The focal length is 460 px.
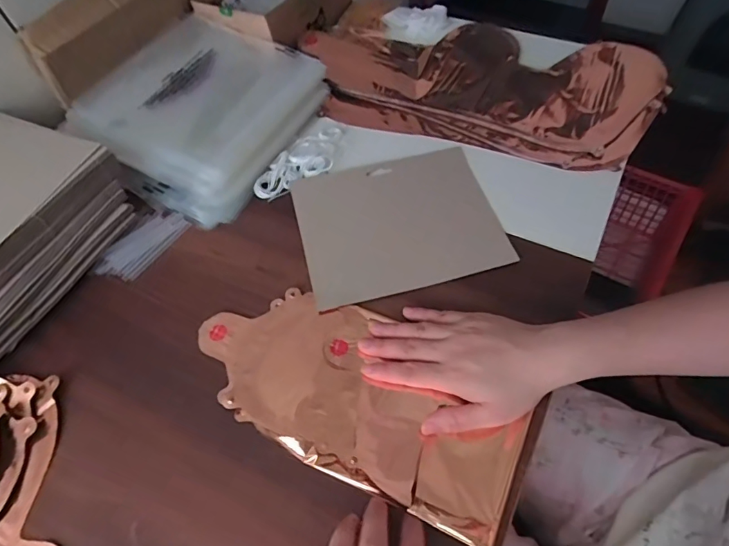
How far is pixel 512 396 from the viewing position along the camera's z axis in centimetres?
32.9

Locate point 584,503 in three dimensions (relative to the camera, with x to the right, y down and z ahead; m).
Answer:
(0.232, 0.243, 0.467)

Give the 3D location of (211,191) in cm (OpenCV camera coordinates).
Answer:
(-15.3, -8.1, 47.1)

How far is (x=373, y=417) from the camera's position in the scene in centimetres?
35.0

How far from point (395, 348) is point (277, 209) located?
0.207 m

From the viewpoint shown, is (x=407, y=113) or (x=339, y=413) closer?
(x=339, y=413)

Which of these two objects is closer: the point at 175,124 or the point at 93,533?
the point at 93,533

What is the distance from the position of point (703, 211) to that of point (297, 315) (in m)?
0.832

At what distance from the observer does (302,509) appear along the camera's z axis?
0.326 m

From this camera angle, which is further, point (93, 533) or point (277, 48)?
point (277, 48)

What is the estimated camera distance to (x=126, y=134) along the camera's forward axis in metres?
0.497

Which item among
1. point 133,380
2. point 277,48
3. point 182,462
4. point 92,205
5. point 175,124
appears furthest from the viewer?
point 277,48

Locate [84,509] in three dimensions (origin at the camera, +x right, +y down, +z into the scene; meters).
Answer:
(-0.204, 0.173, 0.341)

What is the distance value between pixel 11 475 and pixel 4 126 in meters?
0.336

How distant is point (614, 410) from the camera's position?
48.4 cm

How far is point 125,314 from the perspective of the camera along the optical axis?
43.1 centimetres

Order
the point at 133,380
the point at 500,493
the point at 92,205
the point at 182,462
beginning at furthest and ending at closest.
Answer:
1. the point at 92,205
2. the point at 133,380
3. the point at 182,462
4. the point at 500,493

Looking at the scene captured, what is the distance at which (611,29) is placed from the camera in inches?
77.24

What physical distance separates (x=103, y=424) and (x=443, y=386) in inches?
10.76

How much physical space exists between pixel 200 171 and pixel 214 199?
0.106ft

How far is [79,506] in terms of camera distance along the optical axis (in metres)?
0.343

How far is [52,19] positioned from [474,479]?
0.590 m

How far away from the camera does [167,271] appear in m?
0.455
